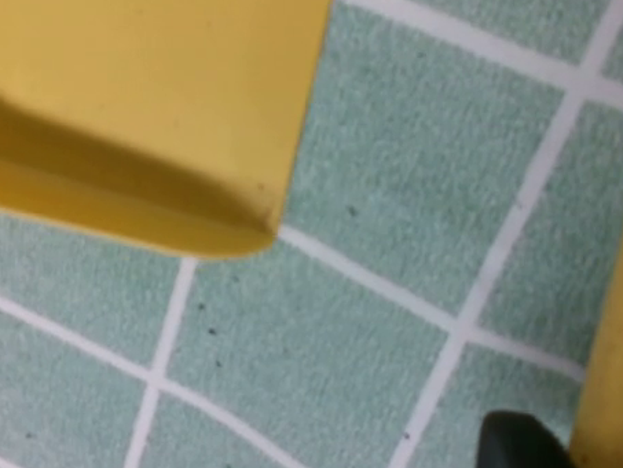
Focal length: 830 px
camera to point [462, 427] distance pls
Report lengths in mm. Approximately 136 mm.
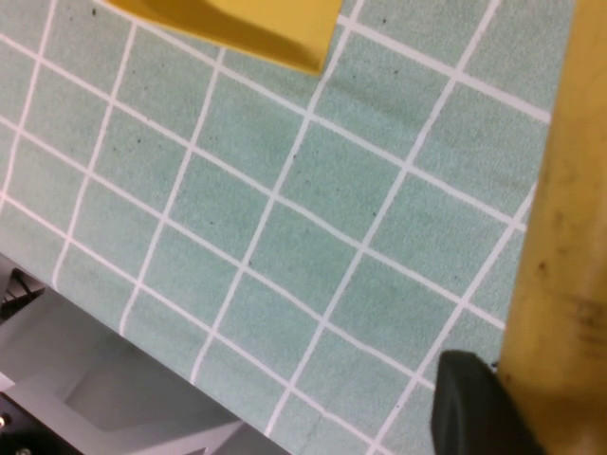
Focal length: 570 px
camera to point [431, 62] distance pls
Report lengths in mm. Approximately 221 mm.
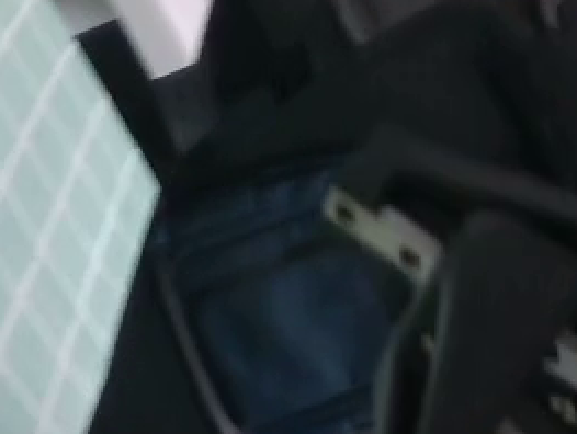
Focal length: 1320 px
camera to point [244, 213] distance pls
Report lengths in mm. Approximately 1574 mm.
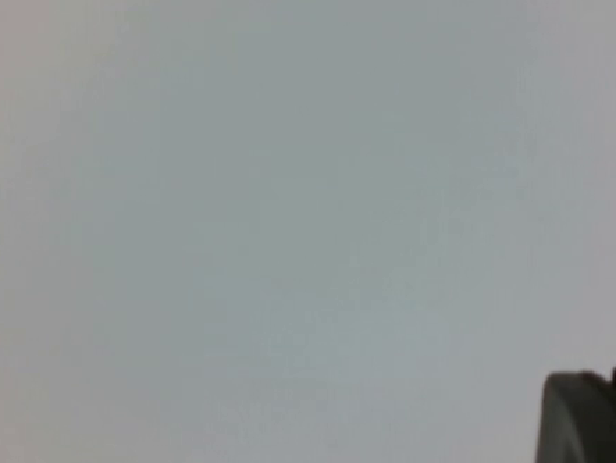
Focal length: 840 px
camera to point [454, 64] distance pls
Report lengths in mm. Approximately 461 mm.
